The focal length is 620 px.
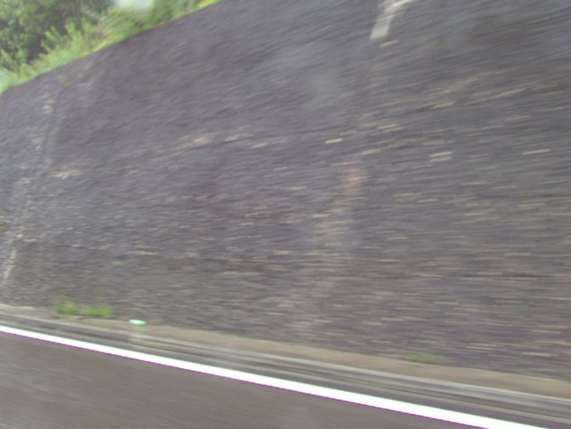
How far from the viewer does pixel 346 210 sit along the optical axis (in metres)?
8.45

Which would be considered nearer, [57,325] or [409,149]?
[409,149]

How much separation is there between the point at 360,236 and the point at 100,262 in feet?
20.7

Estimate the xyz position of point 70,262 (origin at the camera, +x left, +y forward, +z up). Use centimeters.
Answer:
(456, 1307, -99)

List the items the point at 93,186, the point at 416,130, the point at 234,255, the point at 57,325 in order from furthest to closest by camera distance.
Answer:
the point at 93,186 → the point at 57,325 → the point at 234,255 → the point at 416,130

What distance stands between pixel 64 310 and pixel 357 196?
23.8 ft

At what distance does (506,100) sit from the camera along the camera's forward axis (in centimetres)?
738

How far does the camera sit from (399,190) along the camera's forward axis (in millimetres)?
8060

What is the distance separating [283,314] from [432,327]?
7.52 ft

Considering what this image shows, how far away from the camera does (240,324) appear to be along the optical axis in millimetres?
9115

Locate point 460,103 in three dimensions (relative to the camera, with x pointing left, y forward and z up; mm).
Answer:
(-2187, 7804, 1340)

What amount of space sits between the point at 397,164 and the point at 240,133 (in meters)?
3.28

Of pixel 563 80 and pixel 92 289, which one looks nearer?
pixel 563 80

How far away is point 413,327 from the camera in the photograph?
23.9ft

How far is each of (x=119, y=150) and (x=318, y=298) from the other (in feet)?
22.3

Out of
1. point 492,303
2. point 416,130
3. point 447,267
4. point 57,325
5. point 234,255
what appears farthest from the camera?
point 57,325

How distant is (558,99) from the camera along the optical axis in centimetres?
704

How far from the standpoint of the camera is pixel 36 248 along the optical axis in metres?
14.4

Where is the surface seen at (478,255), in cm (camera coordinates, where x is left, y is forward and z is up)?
(-222, 710, -46)

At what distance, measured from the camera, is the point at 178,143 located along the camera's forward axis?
11.7m

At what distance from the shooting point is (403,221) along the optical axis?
7.88 metres

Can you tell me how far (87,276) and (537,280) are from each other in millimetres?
8917

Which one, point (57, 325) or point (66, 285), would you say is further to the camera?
point (66, 285)
